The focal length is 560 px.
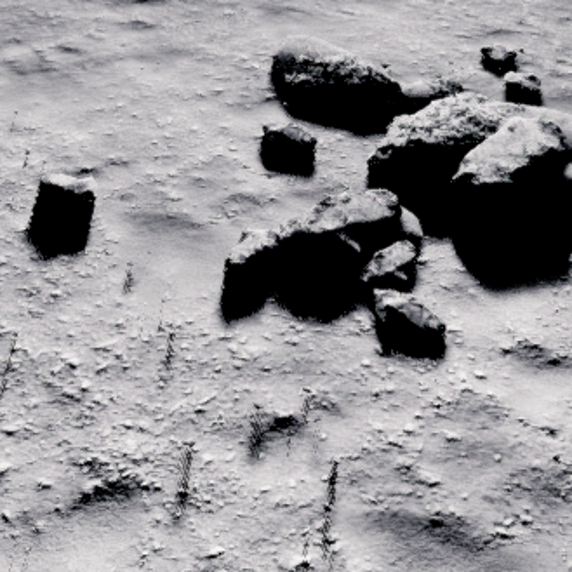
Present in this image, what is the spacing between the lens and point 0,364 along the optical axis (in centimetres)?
482

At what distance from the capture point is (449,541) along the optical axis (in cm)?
366

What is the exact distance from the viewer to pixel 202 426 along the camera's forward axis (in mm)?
4355

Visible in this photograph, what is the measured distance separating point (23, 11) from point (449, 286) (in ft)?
29.2

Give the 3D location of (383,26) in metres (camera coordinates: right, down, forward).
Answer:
(1.61, -4.17, 9.81)

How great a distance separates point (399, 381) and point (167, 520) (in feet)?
7.11

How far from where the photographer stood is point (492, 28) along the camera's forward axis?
9843 millimetres

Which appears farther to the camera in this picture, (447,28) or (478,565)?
(447,28)

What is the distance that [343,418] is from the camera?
4390mm

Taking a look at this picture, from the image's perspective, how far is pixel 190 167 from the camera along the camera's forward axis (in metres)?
6.83

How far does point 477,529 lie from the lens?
372 centimetres

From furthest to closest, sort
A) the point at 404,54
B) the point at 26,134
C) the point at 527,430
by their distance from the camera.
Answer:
the point at 404,54 → the point at 26,134 → the point at 527,430

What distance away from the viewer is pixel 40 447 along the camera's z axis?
4233 mm

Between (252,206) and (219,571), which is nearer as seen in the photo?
(219,571)

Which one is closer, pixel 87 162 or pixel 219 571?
pixel 219 571

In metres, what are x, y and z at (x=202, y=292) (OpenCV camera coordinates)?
(-0.80, 0.11, 5.40)

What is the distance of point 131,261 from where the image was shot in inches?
219

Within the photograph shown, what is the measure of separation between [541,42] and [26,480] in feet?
32.0

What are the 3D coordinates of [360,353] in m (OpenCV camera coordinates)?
(0.66, 0.63, 4.85)

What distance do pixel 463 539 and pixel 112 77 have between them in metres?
7.65

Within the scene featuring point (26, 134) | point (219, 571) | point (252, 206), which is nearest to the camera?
point (219, 571)

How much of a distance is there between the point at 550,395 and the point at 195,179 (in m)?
4.41

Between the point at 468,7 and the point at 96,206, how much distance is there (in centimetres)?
777
